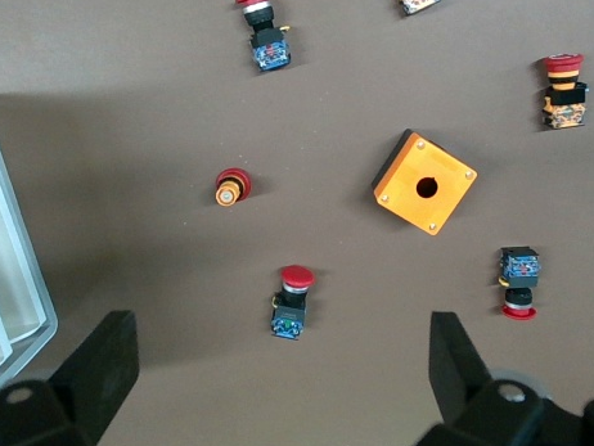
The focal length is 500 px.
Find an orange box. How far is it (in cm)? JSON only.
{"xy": [422, 181], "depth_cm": 50.2}
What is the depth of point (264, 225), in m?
0.563
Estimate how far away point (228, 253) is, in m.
0.570
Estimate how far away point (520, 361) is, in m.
0.607
